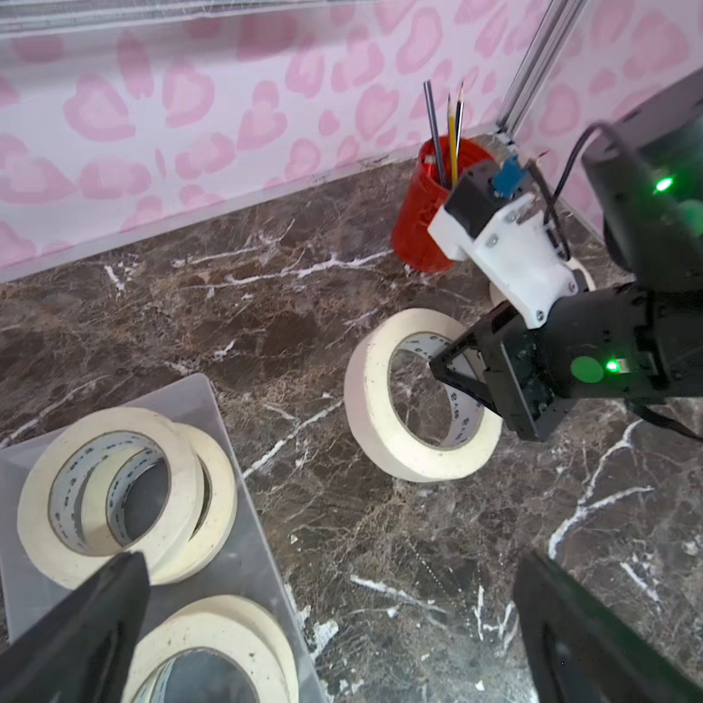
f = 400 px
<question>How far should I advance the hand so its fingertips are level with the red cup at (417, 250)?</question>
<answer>42.2 centimeters</answer>
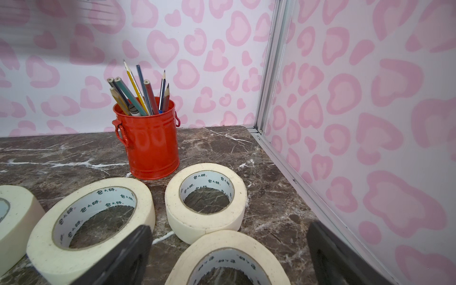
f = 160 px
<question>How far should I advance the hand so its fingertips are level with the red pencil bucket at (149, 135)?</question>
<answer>16.5 centimeters</answer>
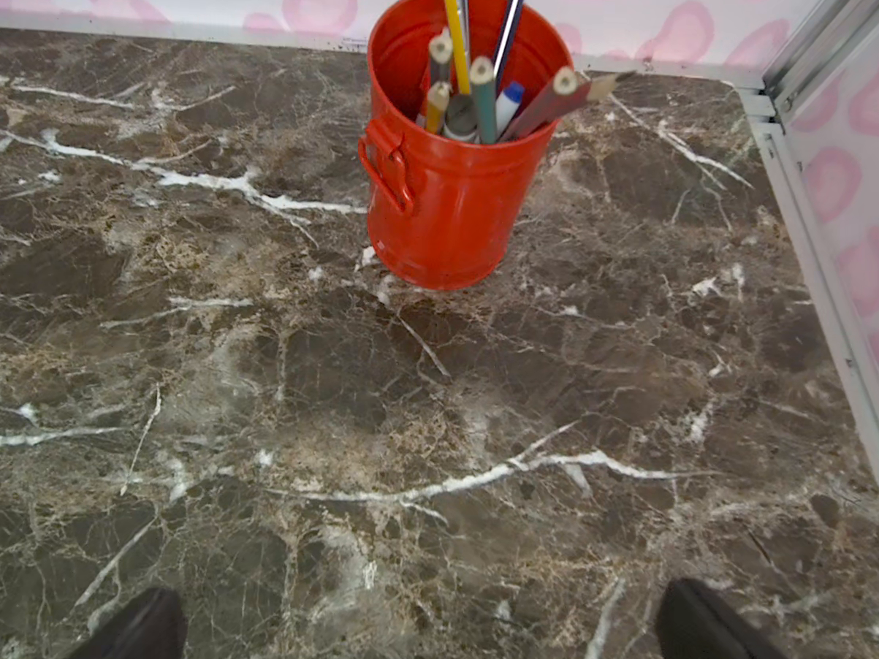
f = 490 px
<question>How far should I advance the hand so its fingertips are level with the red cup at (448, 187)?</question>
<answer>16.6 centimeters</answer>
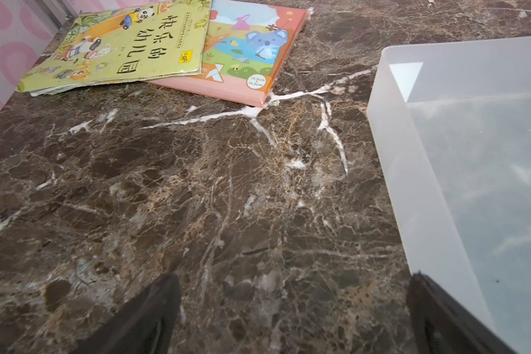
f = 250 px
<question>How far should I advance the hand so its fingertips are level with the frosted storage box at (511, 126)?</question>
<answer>12.1 centimeters</answer>
